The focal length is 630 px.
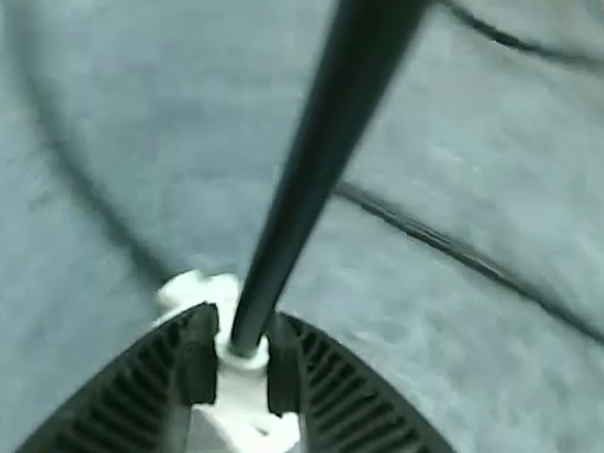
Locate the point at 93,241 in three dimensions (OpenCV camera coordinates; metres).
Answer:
(-0.064, 0.005, 0.192)

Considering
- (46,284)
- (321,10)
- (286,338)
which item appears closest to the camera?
(286,338)

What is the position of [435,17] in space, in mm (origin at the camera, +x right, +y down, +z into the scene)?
(45, -71, 213)

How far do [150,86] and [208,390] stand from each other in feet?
0.385

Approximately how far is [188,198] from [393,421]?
0.118 meters

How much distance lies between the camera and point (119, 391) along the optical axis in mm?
101

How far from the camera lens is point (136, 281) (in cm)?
19.1

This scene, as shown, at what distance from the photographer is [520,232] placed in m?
0.203

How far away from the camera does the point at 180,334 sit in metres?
0.119

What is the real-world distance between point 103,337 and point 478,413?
11.4cm

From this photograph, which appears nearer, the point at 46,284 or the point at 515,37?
the point at 46,284

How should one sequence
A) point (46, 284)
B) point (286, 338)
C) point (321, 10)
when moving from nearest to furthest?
point (286, 338) → point (46, 284) → point (321, 10)

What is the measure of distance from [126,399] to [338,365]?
0.117 ft

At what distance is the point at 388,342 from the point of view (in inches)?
7.64

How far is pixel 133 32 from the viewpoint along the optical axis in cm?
20.4

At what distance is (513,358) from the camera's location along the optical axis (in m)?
0.196

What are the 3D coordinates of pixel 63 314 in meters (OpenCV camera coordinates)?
(-0.071, 0.026, 0.187)

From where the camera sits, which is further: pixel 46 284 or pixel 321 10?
pixel 321 10

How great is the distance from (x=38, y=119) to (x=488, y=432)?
168 mm

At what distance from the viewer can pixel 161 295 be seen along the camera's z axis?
18.8 cm

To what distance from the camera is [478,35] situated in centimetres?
21.3

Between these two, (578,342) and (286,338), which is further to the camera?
(578,342)

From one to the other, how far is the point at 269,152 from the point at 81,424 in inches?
4.82
